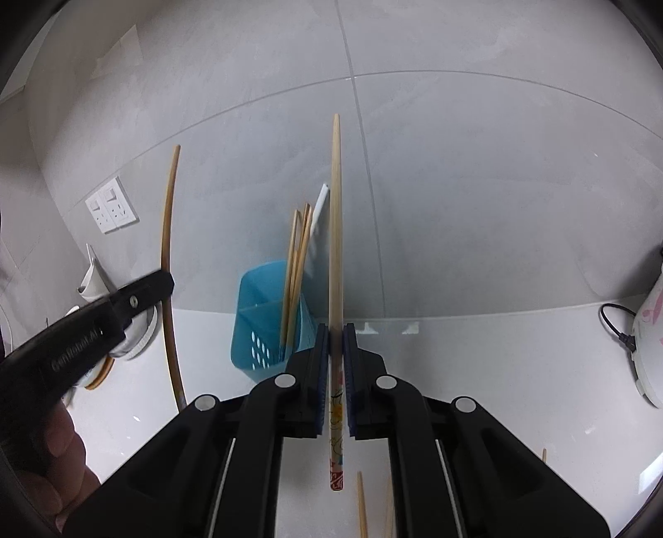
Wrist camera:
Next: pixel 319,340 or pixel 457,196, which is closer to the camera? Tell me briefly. Looks like pixel 319,340.
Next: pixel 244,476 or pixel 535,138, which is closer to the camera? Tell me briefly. Looks like pixel 244,476.
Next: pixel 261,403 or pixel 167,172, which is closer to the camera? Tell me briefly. Looks like pixel 261,403.
